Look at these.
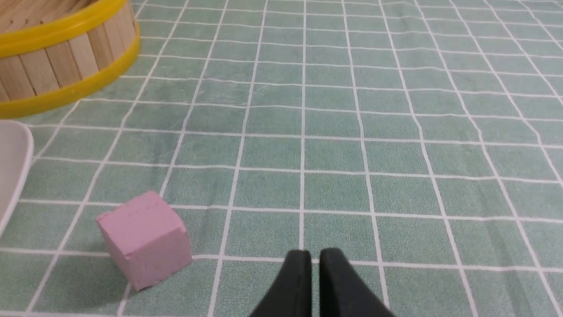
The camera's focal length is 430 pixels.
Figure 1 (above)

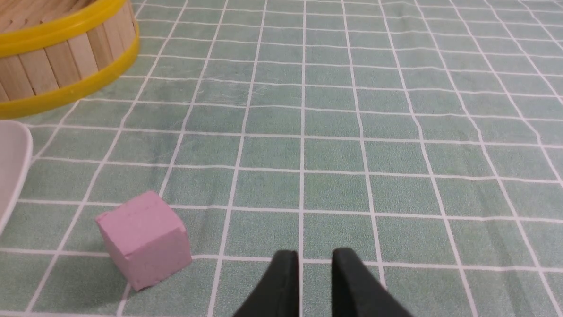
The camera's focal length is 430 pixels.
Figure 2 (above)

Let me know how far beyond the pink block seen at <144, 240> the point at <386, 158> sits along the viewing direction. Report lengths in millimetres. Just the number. 105
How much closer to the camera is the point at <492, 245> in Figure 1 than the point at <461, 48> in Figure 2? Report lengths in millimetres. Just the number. 203
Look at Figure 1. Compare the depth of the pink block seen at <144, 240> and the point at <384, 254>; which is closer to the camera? pink block seen at <144, 240>
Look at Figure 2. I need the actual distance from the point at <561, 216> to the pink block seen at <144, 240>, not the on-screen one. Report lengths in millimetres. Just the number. 268
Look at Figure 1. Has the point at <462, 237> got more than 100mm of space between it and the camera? yes
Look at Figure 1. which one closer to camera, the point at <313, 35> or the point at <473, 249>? point at <473, 249>
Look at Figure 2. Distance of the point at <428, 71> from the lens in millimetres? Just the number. 429
